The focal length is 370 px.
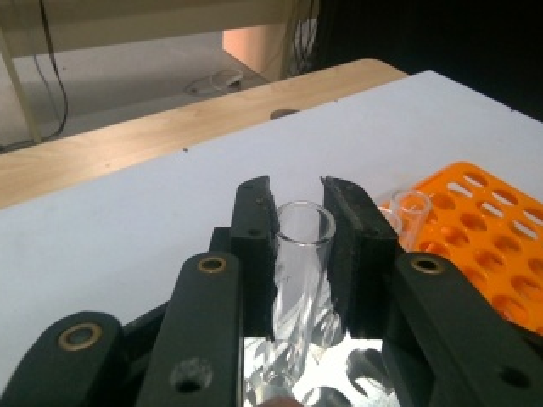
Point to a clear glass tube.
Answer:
(299, 255)

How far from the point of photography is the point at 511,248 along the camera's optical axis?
22.9 cm

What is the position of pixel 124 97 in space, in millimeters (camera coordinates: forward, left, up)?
(1708, 697, 503)

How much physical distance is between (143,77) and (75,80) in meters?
0.327

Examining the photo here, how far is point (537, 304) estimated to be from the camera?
0.195m

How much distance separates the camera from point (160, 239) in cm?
25.7

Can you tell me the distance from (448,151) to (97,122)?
149.4 cm

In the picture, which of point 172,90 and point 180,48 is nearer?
point 172,90

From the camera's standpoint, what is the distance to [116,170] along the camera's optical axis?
1.104 feet

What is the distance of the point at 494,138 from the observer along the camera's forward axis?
16.41 inches

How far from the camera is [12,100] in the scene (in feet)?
5.302

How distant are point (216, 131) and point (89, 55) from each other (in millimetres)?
2021

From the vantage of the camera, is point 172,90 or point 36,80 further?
point 172,90

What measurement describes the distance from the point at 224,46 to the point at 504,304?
7.550 ft

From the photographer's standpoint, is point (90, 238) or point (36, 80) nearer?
point (90, 238)

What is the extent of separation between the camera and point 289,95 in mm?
481

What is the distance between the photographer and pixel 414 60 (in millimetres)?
1254

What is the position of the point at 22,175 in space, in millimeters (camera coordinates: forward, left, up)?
(318, 222, 25)
